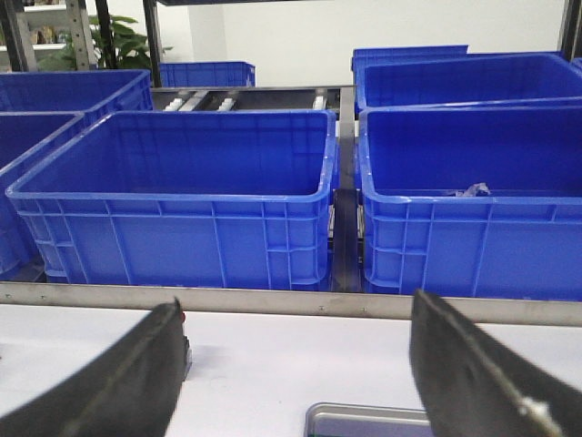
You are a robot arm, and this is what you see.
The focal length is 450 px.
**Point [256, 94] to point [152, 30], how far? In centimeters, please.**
100.9cm

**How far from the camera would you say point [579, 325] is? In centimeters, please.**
56.7cm

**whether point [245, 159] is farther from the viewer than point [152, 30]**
no

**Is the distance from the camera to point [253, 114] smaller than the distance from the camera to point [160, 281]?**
no

